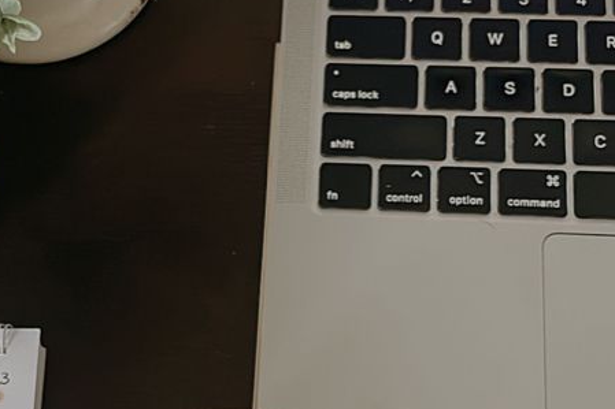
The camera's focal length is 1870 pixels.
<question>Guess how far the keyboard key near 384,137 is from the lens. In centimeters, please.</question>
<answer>62.5 cm</answer>
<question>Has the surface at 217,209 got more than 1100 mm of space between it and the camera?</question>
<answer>Nope</answer>
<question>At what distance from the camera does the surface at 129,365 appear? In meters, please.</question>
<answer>0.611 m</answer>
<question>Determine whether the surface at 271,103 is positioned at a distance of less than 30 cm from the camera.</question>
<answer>Nope</answer>
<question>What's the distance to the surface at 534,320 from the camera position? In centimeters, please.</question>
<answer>60.3 cm</answer>
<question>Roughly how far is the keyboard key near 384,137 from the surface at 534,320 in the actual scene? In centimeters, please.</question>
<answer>8.0 cm</answer>
